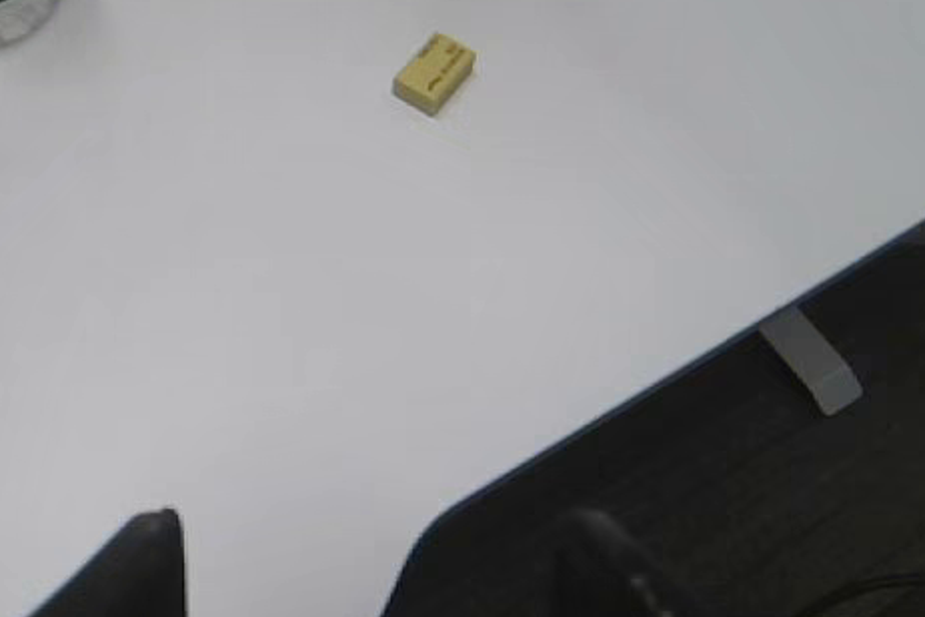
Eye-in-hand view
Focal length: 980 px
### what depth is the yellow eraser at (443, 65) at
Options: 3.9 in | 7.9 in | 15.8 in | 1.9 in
15.8 in

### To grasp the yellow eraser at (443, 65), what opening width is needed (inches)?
0.8 in

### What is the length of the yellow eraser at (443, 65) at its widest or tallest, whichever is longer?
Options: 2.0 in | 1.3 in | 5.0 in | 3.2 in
1.3 in

